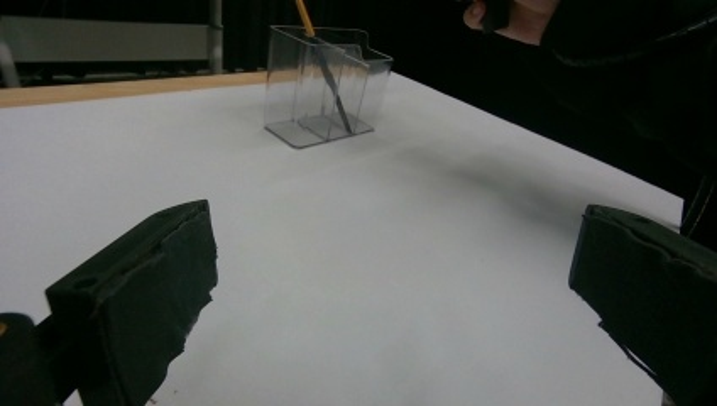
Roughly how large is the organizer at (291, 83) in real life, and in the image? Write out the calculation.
Physical size ≈ 12.1 cm
Edges: (324, 141), (332, 30)
Size in the image = √((332 - 324)² + (141 - 30)²) = 111 px
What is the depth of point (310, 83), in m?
0.335
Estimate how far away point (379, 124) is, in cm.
47.1
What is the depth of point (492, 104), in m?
0.704
